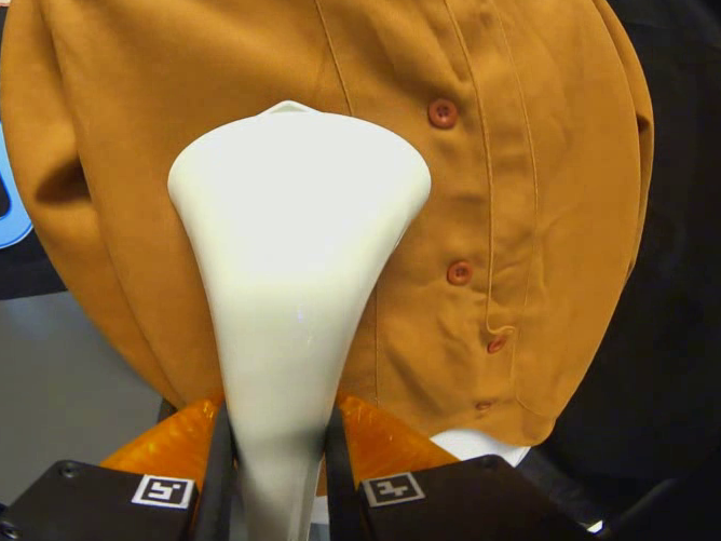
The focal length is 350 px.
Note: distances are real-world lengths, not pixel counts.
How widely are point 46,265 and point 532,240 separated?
903 mm

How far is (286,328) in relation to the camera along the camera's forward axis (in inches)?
4.36

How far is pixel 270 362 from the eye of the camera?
11.0 centimetres

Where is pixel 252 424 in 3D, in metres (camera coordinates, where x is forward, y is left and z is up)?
(0.108, 0.034, -0.063)

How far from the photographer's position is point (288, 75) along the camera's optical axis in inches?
5.26

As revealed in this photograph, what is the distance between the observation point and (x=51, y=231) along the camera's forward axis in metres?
0.13

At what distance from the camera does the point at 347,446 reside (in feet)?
0.34

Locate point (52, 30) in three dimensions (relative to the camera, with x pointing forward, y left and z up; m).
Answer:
(0.087, 0.154, 0.147)

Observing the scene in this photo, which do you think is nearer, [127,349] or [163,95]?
[163,95]

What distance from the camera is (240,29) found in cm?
12.0

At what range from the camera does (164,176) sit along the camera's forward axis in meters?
0.14

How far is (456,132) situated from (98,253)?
201mm

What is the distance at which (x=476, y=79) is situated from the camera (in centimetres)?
15.3

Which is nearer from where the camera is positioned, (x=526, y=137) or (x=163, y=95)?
(x=163, y=95)

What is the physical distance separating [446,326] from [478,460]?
5.32 inches

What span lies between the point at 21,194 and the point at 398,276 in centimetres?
21.8

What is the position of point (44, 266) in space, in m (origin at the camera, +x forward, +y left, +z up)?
(0.578, 0.718, -0.007)

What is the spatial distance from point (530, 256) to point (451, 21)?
164mm

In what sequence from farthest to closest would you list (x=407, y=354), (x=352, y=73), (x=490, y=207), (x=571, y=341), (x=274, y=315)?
1. (x=571, y=341)
2. (x=407, y=354)
3. (x=490, y=207)
4. (x=352, y=73)
5. (x=274, y=315)

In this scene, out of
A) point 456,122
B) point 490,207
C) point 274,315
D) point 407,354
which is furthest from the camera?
point 407,354

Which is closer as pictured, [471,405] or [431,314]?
[431,314]

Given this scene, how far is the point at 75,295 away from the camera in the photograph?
0.512 feet

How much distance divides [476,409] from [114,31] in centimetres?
37.3
